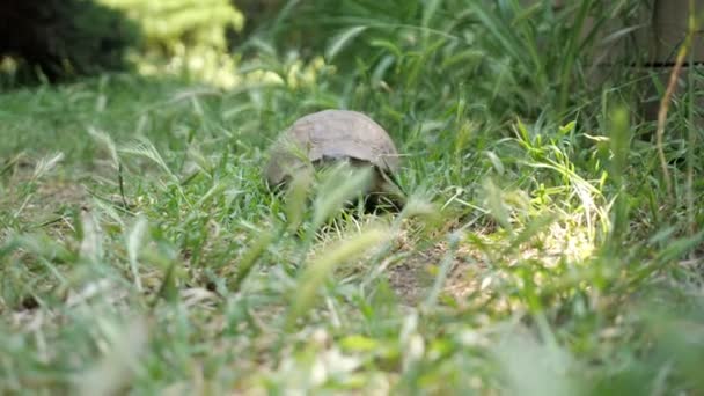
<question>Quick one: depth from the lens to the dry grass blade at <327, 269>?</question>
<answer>0.760 m.</answer>
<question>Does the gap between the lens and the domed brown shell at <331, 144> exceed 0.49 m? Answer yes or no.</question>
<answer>Yes.</answer>
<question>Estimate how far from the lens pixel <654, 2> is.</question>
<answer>1.256 m.</answer>
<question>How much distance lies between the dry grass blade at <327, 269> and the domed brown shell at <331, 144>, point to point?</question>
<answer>0.377 m.</answer>
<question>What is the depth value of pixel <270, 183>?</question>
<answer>1.139 m.</answer>
